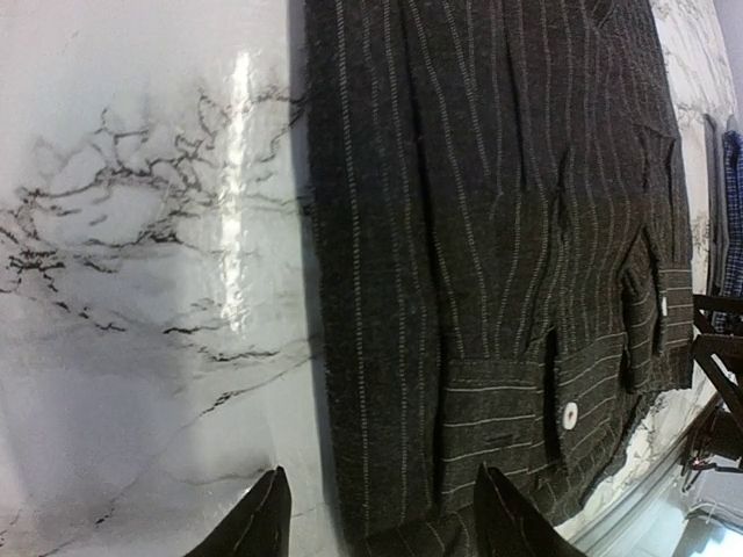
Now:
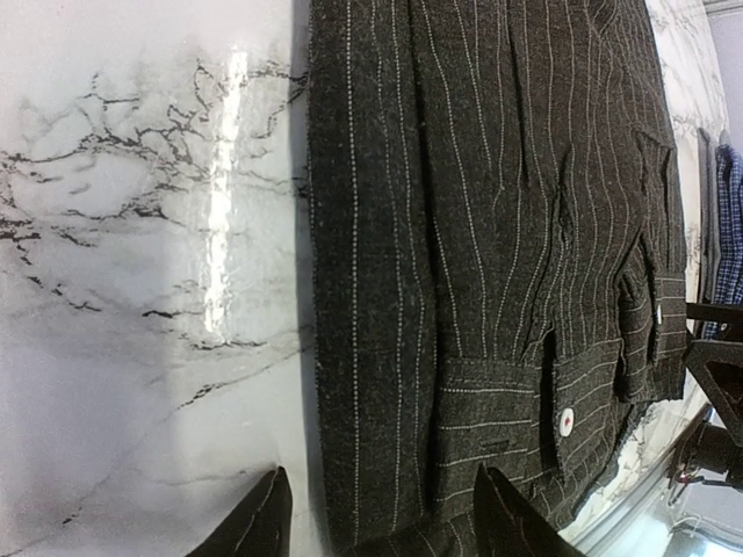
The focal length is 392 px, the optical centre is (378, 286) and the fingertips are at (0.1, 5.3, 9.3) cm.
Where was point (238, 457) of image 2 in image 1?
[256, 457]
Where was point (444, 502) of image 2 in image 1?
[450, 495]
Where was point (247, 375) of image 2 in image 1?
[263, 382]
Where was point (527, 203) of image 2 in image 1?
[526, 207]
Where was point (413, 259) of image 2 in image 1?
[414, 269]
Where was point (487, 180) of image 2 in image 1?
[483, 188]
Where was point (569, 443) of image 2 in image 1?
[573, 436]
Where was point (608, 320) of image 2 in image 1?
[612, 315]
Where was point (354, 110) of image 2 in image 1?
[351, 134]
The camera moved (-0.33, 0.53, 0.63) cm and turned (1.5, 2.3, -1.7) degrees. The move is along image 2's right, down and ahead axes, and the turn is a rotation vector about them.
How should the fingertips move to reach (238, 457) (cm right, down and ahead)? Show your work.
Match in image 1: (256, 457)
Lens distortion: large, but it has little effect on this depth
Corrected for the turn = (256, 457) rotated by (-1.5, -2.3, 1.7) degrees = (232, 468)
Disparity in y = 468 - 457 = 11 px
Pixels from centre = 468 - 286 = 182 px
Depth = (focal length · move down - pixels from centre · move ahead) / disparity = (392 · 0.53 - 182 · 0.63) / 11 = (207.76 - 114.66) / 11 = 93.1 / 11 = 8.5 cm
Right of the camera ≈ -3.4 cm
Down from the camera ≈ 4.1 cm
From the fingertips = (right, down, depth) - fingertips = (-3.4, 4.1, 8.5) - (0.1, 5.3, 9.3) = (-3.5, -1.2, -0.8) cm
If I closed now, would that point be between the fingertips? maybe
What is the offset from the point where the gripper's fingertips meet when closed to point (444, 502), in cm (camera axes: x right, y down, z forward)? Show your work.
Match in image 1: (450, 495)
Lens distortion: large, but it has little effect on this depth
Corrected for the turn = (450, 495) rotated by (-1.5, -2.3, 1.7) degrees = (428, 509)
Disparity in x = 428 - 444 = -16 px
Pixels from centre = 428 - 378 = 50 px
Depth = (focal length · move right - pixels from centre · move ahead) / disparity = (392 · (-0.33) - 50 · 0.63) / (-16) = (-129.36 - 31.5) / (-16) = -160.86 / (-16) = 10.1 cm
Right of the camera ≈ 1.9 cm
Down from the camera ≈ 6.3 cm
From the fingertips = (right, down, depth) - fingertips = (1.9, 6.3, 10.1) - (0.1, 5.3, 9.3) = (1.8, 1.0, 0.8) cm
If I closed now, would that point be between the fingertips? maybe
